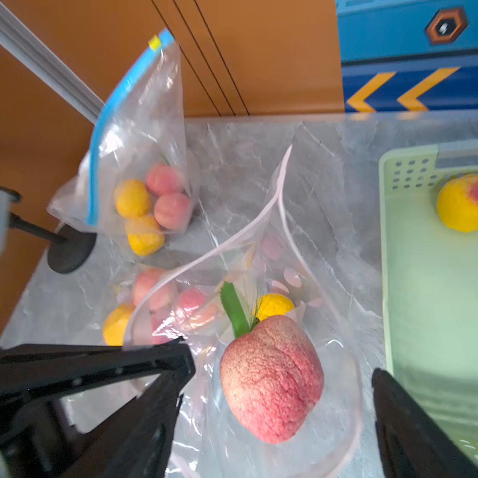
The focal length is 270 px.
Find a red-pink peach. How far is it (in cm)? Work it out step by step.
Pixel: (273, 381)
Edge pixels: (231, 411), (315, 351)
Span in pixels = sqrt((315 - 231)**2 + (411 - 351)**2) = 103 px
Physical span ~ 6.0 cm
Distance from the camera = focal length * physical span / span in pixels = 270 * 6.0 / 103 = 15.7 cm
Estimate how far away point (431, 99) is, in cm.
43.5
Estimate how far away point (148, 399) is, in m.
0.079
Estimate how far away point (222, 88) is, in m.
0.531
